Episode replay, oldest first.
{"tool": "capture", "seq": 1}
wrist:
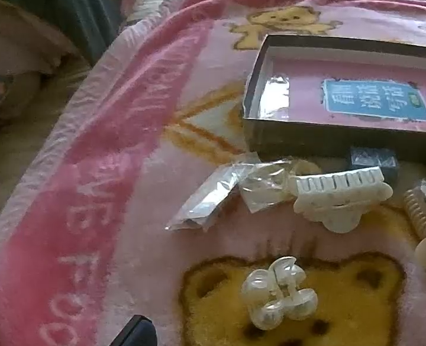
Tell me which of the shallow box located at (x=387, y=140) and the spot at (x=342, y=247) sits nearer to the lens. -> spot at (x=342, y=247)
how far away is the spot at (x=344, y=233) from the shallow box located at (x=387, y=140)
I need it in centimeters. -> 10.5
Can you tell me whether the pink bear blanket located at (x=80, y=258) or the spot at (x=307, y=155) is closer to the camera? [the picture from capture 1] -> pink bear blanket located at (x=80, y=258)
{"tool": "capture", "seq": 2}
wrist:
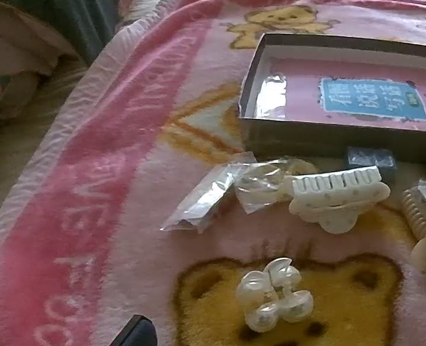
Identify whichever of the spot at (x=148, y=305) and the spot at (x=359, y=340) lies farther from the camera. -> spot at (x=148, y=305)
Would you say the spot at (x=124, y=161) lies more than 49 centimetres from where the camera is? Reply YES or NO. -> NO
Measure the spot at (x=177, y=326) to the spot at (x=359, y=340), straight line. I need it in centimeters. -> 11.6
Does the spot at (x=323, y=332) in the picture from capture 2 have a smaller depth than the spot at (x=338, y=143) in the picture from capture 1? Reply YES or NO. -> YES
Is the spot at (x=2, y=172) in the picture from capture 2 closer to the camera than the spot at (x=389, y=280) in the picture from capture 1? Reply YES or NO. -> NO
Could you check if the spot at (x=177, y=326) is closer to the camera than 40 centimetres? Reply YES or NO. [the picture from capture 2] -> YES
